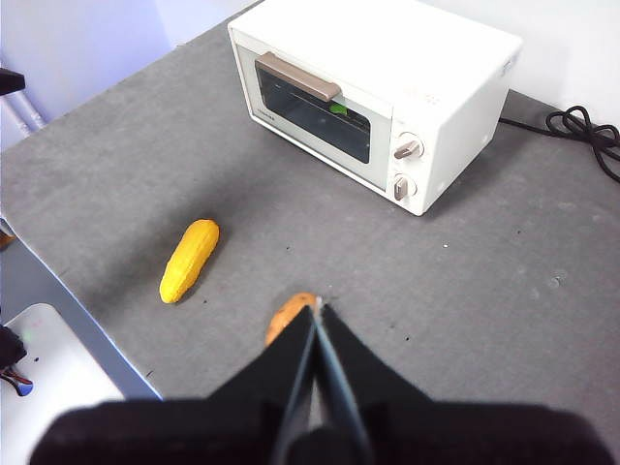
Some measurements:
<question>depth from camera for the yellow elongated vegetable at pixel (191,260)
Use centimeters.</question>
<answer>60.5 cm</answer>
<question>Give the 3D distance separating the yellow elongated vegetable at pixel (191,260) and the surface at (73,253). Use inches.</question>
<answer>8.0 in</answer>
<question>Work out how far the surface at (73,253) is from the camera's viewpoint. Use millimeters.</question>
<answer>663 mm</answer>
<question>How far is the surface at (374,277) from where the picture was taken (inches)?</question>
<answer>24.1 in</answer>
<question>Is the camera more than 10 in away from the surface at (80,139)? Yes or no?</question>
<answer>yes</answer>
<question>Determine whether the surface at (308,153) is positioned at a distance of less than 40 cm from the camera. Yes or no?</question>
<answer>no</answer>
